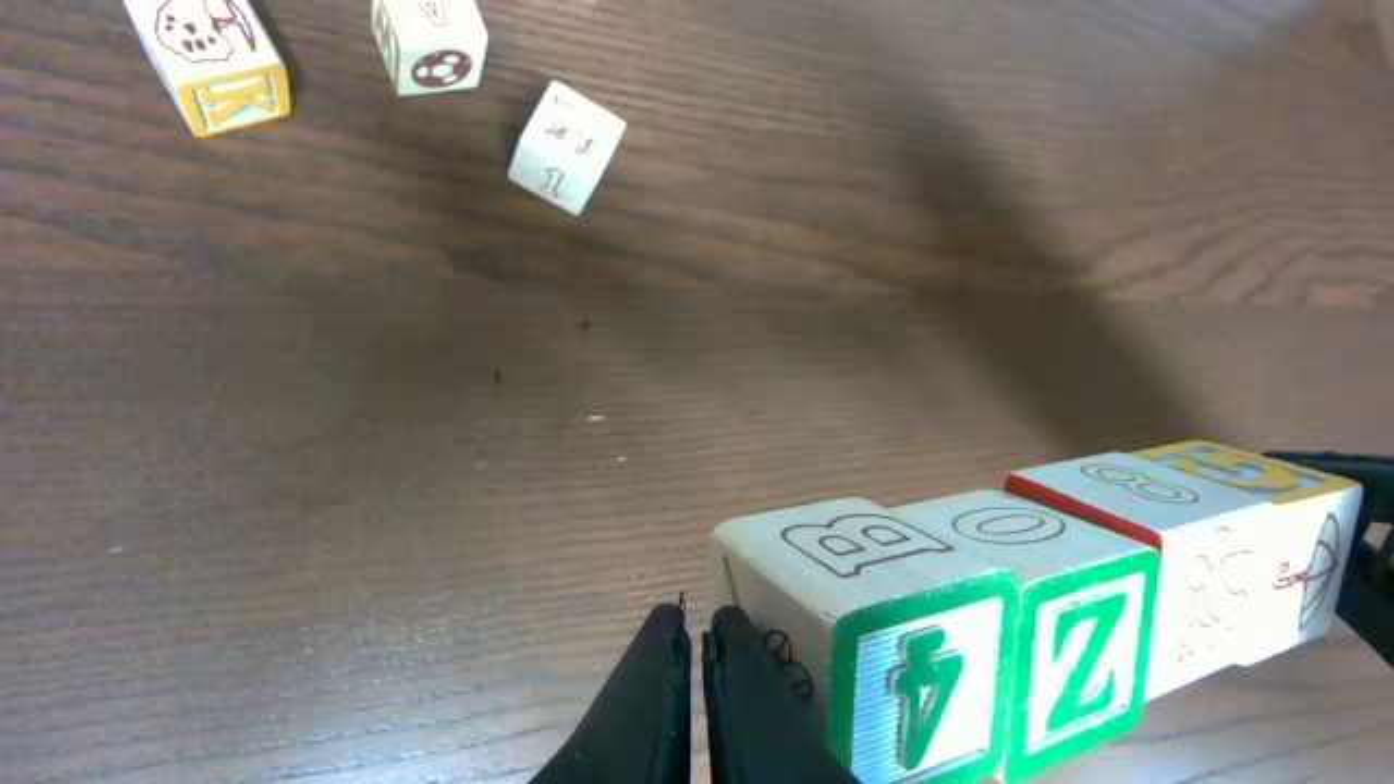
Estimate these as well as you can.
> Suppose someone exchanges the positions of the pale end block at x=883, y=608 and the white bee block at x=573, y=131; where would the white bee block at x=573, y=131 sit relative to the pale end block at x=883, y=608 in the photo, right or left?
right
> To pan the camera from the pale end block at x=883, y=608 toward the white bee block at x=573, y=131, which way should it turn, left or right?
left
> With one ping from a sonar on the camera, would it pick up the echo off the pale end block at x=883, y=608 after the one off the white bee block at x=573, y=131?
no
